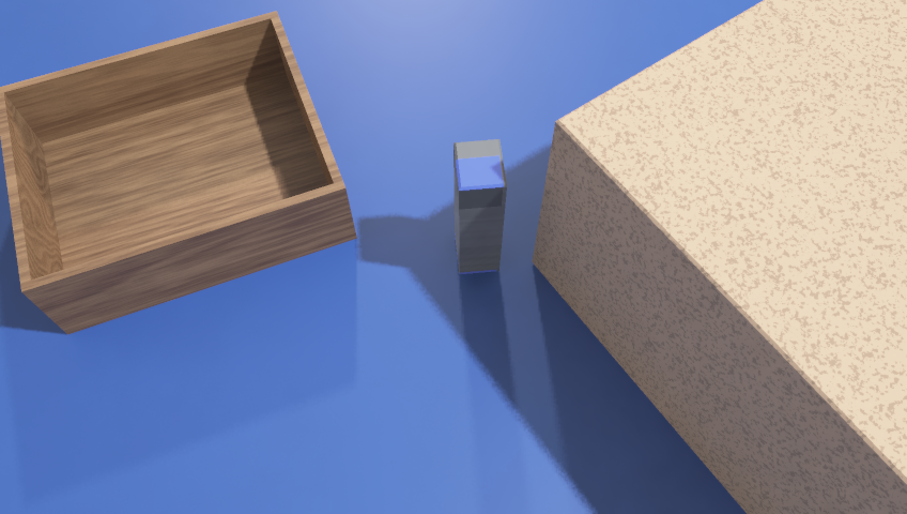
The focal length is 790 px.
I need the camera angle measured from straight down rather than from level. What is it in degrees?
29
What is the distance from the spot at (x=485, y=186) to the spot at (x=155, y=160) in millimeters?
158
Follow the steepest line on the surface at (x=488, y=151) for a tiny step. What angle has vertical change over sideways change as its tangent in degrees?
0
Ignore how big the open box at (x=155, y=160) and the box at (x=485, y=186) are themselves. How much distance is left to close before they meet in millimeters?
40
